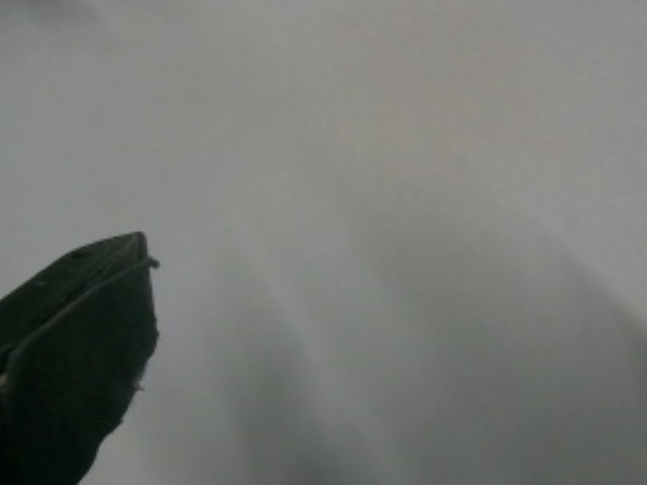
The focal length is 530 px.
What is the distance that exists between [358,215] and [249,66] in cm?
9.0

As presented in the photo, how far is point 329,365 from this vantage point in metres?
0.14

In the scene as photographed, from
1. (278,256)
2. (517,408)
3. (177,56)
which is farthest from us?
(177,56)

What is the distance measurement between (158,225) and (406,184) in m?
0.08

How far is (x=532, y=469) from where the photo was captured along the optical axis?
0.409 feet

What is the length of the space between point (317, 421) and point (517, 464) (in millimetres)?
50

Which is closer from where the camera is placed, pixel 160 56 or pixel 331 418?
pixel 331 418

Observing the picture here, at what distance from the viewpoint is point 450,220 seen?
0.545 ft

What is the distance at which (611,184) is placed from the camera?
16.8cm

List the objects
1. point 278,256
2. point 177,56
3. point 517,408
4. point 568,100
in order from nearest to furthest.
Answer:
point 517,408
point 278,256
point 568,100
point 177,56

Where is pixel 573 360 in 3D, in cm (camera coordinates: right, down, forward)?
(6.7, 3.2, 13.8)

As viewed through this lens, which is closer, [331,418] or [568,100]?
[331,418]

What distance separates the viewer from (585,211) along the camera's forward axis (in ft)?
0.54

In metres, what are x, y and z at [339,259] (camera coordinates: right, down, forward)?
(0.005, 0.005, 0.163)

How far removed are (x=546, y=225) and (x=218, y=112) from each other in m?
0.13

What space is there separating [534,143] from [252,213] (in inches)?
3.99

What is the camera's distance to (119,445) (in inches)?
5.48

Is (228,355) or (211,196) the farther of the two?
(211,196)

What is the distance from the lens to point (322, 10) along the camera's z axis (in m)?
0.23

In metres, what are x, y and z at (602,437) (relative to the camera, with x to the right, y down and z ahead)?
(0.069, 0.048, 0.127)

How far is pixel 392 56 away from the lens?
8.37 inches

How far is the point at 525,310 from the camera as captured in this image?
5.80 inches
